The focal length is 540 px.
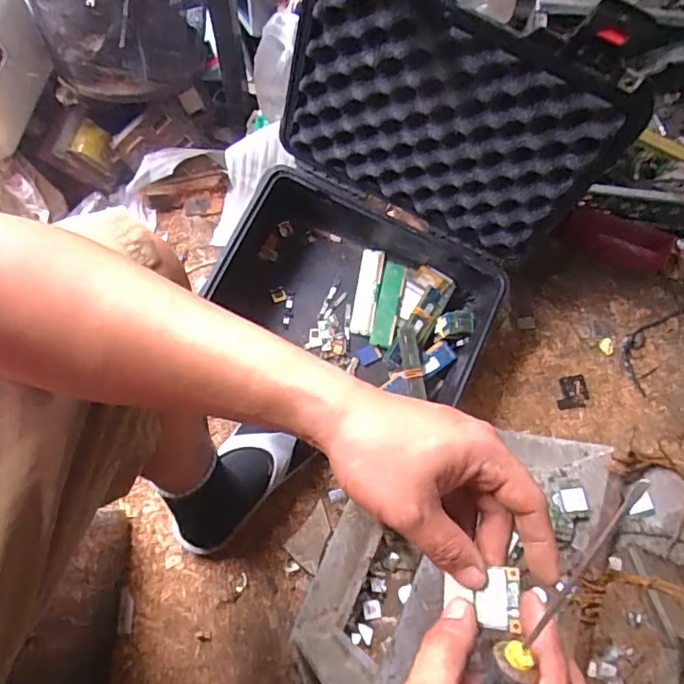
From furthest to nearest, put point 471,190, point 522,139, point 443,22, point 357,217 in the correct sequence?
point 357,217 > point 471,190 > point 522,139 > point 443,22

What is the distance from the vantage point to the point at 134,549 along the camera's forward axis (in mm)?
737

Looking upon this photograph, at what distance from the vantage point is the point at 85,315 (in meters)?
0.28

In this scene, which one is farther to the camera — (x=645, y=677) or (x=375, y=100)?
(x=645, y=677)

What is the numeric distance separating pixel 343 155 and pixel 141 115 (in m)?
0.33

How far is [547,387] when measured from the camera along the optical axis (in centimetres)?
82.3

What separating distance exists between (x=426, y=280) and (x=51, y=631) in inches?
27.25

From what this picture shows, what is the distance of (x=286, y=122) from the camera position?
0.70 metres

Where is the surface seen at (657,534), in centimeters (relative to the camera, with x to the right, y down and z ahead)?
(24.5, 15.0, 42.1)

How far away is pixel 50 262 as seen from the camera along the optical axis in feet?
0.92

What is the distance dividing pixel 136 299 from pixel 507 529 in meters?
0.23

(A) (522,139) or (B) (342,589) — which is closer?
(A) (522,139)

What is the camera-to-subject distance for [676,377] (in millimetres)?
833

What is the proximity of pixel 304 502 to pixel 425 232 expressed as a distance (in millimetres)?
414

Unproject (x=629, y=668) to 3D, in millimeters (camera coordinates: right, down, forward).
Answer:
(377, 428, 709)

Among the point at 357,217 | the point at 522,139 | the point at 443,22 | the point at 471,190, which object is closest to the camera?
the point at 443,22

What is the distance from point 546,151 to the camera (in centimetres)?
60.2

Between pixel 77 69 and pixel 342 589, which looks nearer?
pixel 342 589

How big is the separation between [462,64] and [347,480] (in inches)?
18.54

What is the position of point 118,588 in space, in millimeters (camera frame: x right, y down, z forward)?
(-299, 330, 724)

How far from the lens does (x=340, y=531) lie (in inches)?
28.76

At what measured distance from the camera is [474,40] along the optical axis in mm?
532

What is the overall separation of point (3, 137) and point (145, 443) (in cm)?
58.4
